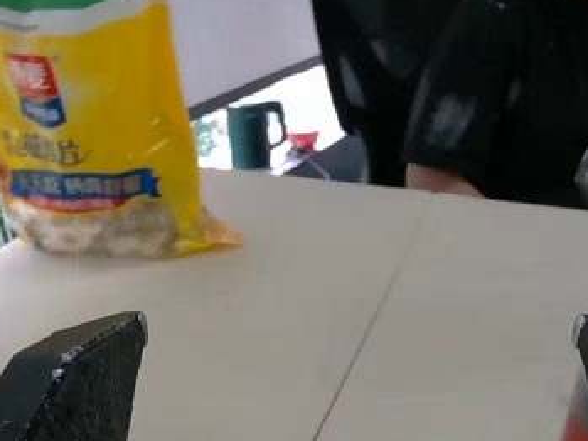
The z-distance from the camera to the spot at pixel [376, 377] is 46.2 cm.
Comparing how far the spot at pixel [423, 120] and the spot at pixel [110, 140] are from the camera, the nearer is the spot at pixel [110, 140].
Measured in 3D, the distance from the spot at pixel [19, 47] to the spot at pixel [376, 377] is 37.2 cm.
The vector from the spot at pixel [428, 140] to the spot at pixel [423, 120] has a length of 3.2 cm.
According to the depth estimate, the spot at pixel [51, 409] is 6.7 cm from the camera.
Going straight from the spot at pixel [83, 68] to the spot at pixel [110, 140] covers 6.0 cm.
